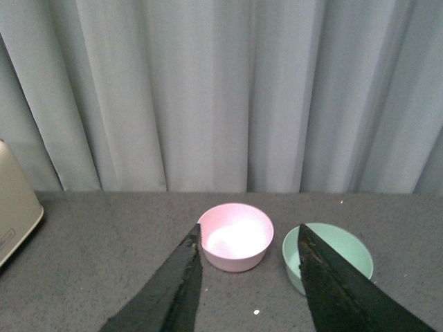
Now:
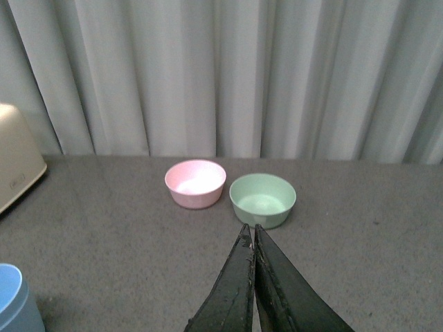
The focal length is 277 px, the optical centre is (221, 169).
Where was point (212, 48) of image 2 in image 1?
[249, 64]
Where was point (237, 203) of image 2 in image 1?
[290, 264]
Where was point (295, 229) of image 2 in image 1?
hidden
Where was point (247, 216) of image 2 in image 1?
hidden
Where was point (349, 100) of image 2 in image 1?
[411, 124]
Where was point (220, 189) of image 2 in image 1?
[267, 246]
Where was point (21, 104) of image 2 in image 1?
[10, 135]
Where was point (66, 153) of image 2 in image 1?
[66, 190]
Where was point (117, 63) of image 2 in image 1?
[130, 84]
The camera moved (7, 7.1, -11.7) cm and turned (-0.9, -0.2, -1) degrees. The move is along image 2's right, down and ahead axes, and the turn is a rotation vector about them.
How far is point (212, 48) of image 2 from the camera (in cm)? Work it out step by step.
Same point in image 1: (249, 64)
Lens distortion: small
With the camera's turn undone = (249, 64) rotated by (0.9, 0.2, 1) degrees = (252, 59)
Disparity in x = 252 - 212 = 40 px
Pixels from centre = 252 - 221 = 31 px
Depth = (focal length · move right - pixels from centre · move ahead) / disparity = (277 · 7 - 31 · (-11.7)) / 40 = (1939 - (-362.7)) / 40 = 2301.7 / 40 = 57.5 cm
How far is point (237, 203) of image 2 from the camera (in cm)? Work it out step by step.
Same point in image 1: (290, 264)
Lens distortion: small
With the camera's turn undone = (290, 264) rotated by (0.9, 0.2, 1) degrees = (289, 260)
Disparity in y = 260 - 203 = 57 px
Pixels from centre = 260 - 169 = 91 px
Depth = (focal length · move down - pixels from centre · move ahead) / disparity = (277 · 7.1 - 91 · (-11.7)) / 57 = (1966.7 - (-1064.7)) / 57 = 3031.4 / 57 = 53.2 cm
